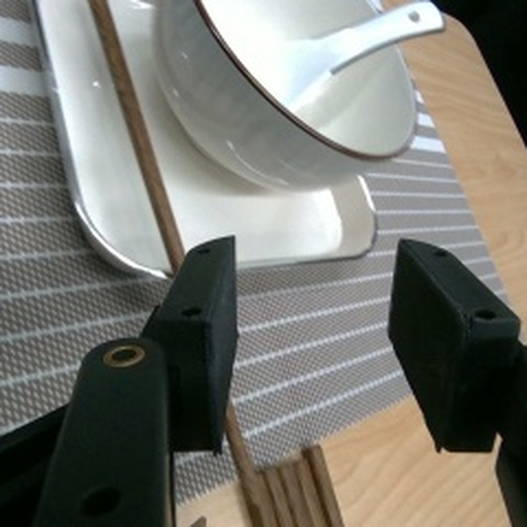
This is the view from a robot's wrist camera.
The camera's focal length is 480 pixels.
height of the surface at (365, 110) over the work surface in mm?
42 mm
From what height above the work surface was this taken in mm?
153 mm
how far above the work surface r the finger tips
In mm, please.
75 mm
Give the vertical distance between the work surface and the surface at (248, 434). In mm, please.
0 mm
